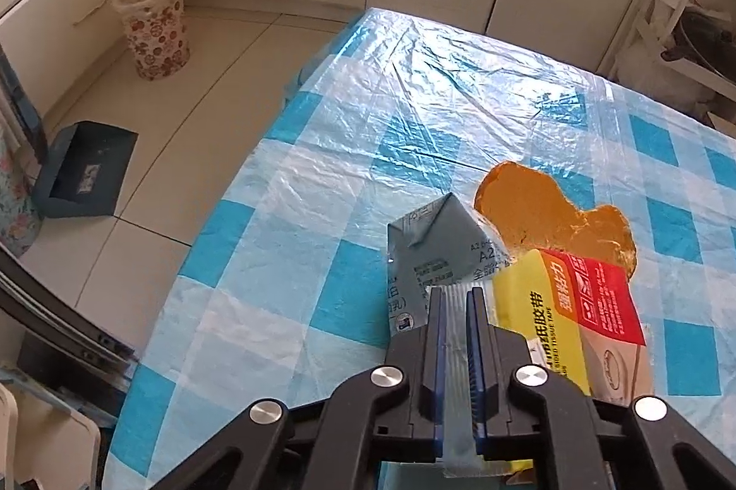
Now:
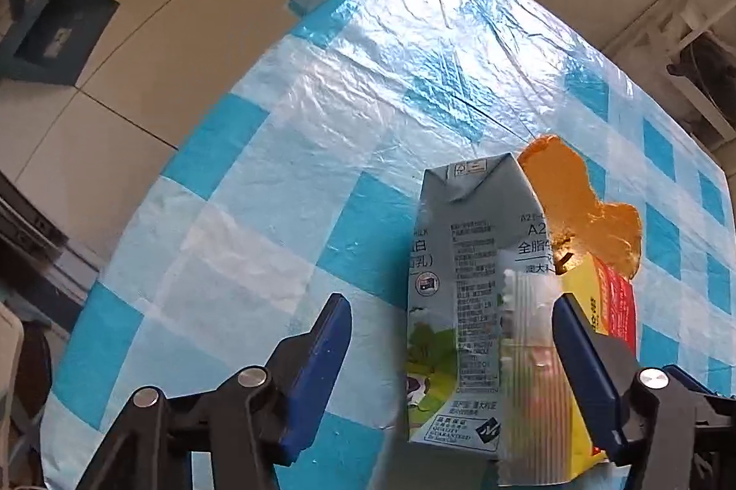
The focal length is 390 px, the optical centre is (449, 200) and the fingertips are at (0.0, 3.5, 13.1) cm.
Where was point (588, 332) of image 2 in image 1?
[482, 328]
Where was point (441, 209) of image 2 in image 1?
[404, 256]
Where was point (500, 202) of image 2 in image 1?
[450, 238]
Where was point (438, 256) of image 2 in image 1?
[409, 297]
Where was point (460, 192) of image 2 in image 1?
[414, 237]
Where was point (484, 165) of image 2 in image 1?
[431, 208]
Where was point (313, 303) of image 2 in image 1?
[310, 357]
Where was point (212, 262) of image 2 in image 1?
[224, 336]
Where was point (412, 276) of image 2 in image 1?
[392, 319]
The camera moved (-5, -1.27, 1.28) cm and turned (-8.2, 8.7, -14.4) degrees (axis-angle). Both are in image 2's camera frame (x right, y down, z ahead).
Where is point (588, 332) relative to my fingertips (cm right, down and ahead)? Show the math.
In image 1: (482, 328)
Lens distortion: large, but it mostly cancels out here
Without the rotation = (482, 328) rotated by (8.2, -8.7, 14.4) degrees = (398, 266)
Shift in x = 398 - 588 = -190 px
Pixels from centre = 398 - 449 = -51 px
Depth = (focal length * move right - pixels from centre * move ahead) / shift = (390 * (-5) - (-51) * 1.28) / (-190) = (-1950 - (-65.28)) / (-190) = -1884.72 / (-190) = 9.9 cm
Right of the camera ≈ 3.9 cm
Down from the camera ≈ 3.7 cm
Offset = (right, down, depth) - fingertips = (3.9, 3.7, 9.9) - (0.0, 3.5, 13.1) = (3.9, 0.2, -3.2) cm
Between the fingers? maybe
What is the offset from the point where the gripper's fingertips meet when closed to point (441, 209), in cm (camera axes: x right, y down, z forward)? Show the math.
In image 1: (404, 256)
Lens distortion: small
Without the rotation = (404, 256) rotated by (8.2, -8.7, 14.4) degrees = (338, 180)
Shift in x = 338 - 441 = -103 px
Pixels from centre = 338 - 449 = -111 px
Depth = (focal length * move right - pixels from centre * move ahead) / shift = (390 * (-5) - (-111) * 1.28) / (-103) = (-1950 - (-142.08)) / (-103) = -1807.92 / (-103) = 17.6 cm
Right of the camera = (x - centre x) * depth / focal length = (441 - 449) * 17.6 / 390 = -0.4 cm
Down from the camera = (y - centre y) * depth / focal length = (209 - 200) * 17.6 / 390 = 0.4 cm
Offset = (right, down, depth) - fingertips = (-0.4, 0.4, 17.6) - (0.0, 3.5, 13.1) = (-0.4, -3.1, 4.5) cm
Between the fingers? no
